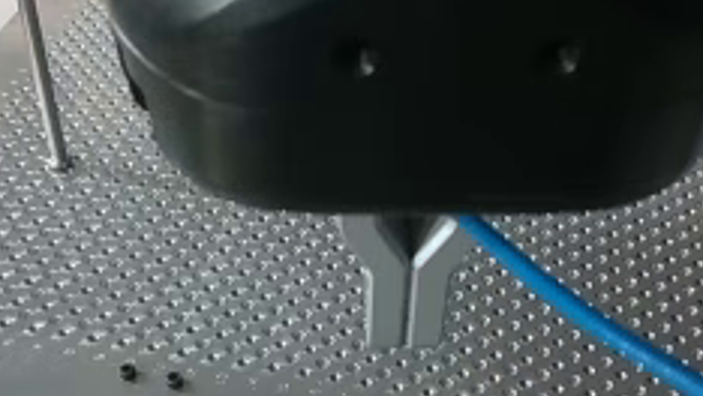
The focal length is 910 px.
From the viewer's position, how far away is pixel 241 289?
62.8 centimetres

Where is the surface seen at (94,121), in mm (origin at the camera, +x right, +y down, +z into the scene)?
(-215, -64, 772)

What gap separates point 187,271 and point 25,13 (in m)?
0.208

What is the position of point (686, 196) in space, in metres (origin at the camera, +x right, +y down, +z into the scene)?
(0.266, -0.001, 0.733)

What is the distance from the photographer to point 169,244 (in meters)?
0.659

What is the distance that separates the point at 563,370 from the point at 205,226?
27.7cm

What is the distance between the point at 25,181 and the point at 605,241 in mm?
443

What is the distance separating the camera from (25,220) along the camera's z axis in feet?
2.203

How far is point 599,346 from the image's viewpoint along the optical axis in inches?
23.76

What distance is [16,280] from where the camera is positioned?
2.045 feet

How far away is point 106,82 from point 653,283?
19.26 inches

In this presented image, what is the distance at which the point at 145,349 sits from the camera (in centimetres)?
58.0

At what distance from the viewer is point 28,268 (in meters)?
0.633

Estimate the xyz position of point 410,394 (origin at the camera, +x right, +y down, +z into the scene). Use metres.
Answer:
(0.037, 0.123, 0.564)

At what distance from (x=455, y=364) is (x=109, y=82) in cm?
42.0

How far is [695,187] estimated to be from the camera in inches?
29.25

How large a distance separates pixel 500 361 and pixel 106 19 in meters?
0.537

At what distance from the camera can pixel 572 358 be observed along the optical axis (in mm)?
596
